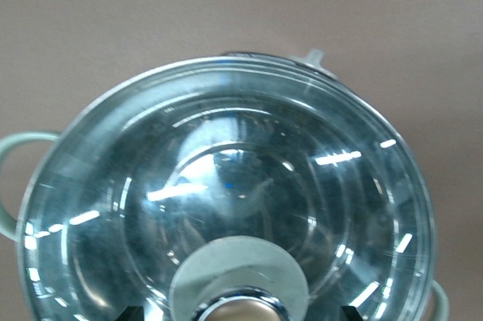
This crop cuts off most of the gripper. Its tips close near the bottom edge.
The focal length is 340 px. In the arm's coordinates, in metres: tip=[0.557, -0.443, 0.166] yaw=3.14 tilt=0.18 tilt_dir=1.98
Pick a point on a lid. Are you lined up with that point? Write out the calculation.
Lid: at (201, 152)
Spot straight below the gripper: (242, 313)
Gap right in the picture ≈ -0.024 m
Gap up in the picture ≈ 0.066 m
Picture right, in the arm's axes = (cos(yaw), sin(yaw)) = (cos(3.14), sin(3.14)) = (-1.000, 0.002)
Picture up, in the arm's axes = (-sin(yaw), cos(yaw)) = (-0.002, -1.000)
Move = gap right × picture right + gap up × picture up = -0.024 × (-1.000, 0.002) + 0.066 × (-0.002, -1.000) = (0.024, -0.066) m
Target = tip + move = (0.557, -0.443) + (0.024, -0.066) = (0.581, -0.509) m
Length of the move = √(0.024² + (-0.066)²) = 0.070 m
Lined up (within 0.02 m)? 0.070 ≥ 0.02, so no
